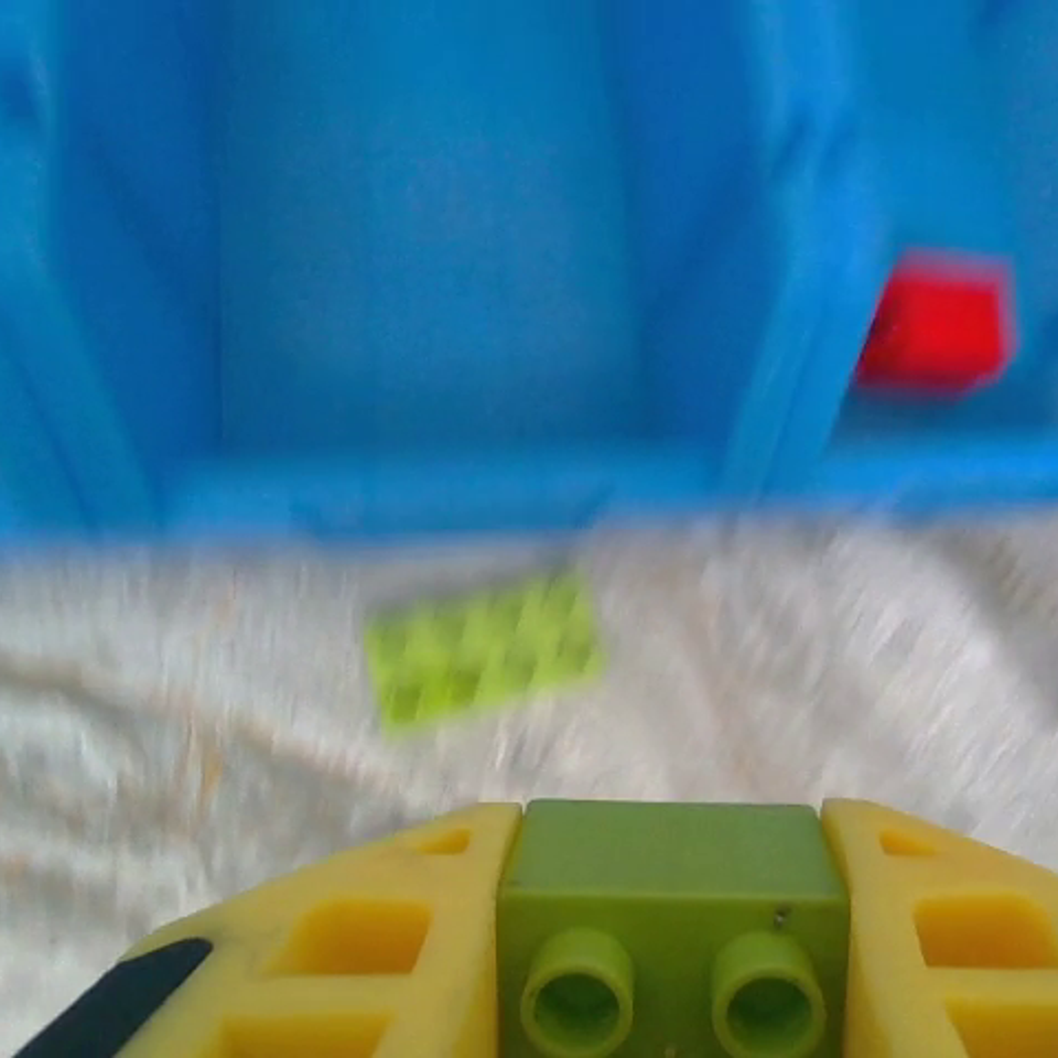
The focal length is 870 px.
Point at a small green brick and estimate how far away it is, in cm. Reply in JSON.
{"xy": [673, 882], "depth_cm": 7.2}
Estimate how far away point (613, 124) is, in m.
0.294
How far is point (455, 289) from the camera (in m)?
0.270
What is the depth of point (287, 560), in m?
0.246
